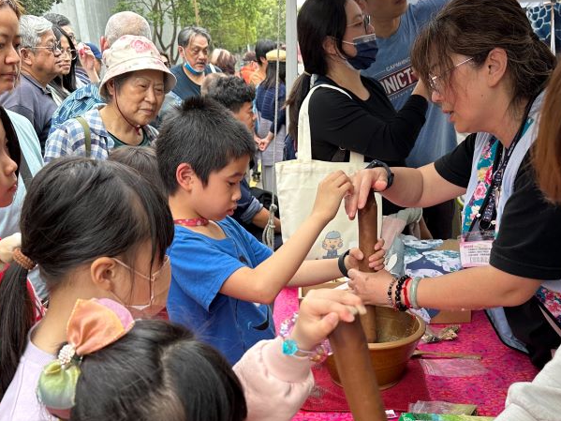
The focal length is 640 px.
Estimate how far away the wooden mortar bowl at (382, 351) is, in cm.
181.2
